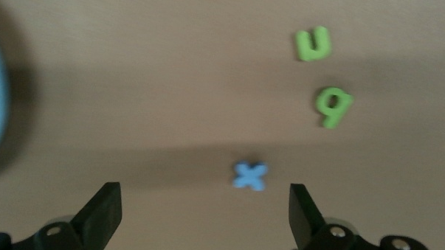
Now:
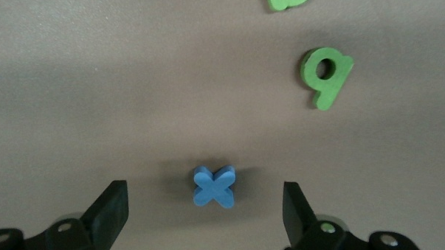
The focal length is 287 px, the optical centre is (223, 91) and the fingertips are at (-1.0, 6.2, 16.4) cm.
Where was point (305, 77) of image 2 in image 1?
[318, 105]
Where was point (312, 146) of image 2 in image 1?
[320, 152]
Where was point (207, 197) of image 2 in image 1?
[243, 181]
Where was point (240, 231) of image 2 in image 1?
[264, 209]
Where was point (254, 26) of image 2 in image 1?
[287, 68]
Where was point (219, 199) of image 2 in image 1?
[252, 183]
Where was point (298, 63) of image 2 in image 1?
[314, 95]
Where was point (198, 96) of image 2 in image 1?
[242, 111]
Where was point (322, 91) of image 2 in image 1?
[330, 116]
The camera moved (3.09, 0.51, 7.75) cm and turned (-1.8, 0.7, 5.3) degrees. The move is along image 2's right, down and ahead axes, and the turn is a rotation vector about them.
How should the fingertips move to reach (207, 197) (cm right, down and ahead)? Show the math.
In image 1: (243, 181)
Lens distortion: small
Without the rotation = (243, 181) rotated by (1.8, -0.7, -5.3) degrees = (247, 169)
Disparity in x = 247 - 207 = 40 px
Pixels from centre = 247 - 223 = 24 px
Depth = (focal length · move right - pixels from centre · move ahead) / disparity = (287 · 3.09 - 24 · 7.75) / 40 = (886.83 - 186) / 40 = 700.83 / 40 = 17.5 cm
Right of the camera = (x - centre x) · depth / focal length = (207 - 223) · 17.5 / 287 = -1.0 cm
Down from the camera = (y - centre y) · depth / focal length = (197 - 91) · 17.5 / 287 = 6.5 cm
From the fingertips = (right, down, depth) - fingertips = (-1.0, 6.5, 17.5) - (-1.0, 6.2, 16.4) = (0.0, 0.3, 1.1) cm
Between the fingers? maybe
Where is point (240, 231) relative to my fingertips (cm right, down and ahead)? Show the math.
In image 1: (264, 209)
Lens distortion: small
Without the rotation = (264, 209) rotated by (1.8, -0.7, -5.3) degrees = (270, 194)
Disparity in y = 194 - 231 = -37 px
Pixels from centre = 194 - 91 = 103 px
Depth = (focal length · move down - pixels from centre · move ahead) / disparity = (287 · 0.51 - 103 · 7.75) / (-37) = (146.37 - 798.25) / (-37) = -651.88 / (-37) = 17.6 cm
Right of the camera = (x - centre x) · depth / focal length = (240 - 223) · 17.6 / 287 = 1.0 cm
Down from the camera = (y - centre y) · depth / focal length = (231 - 91) · 17.6 / 287 = 8.6 cm
From the fingertips = (right, down, depth) - fingertips = (1.0, 8.6, 17.6) - (-1.0, 6.2, 16.4) = (2.0, 2.4, 1.2) cm
Between the fingers? no
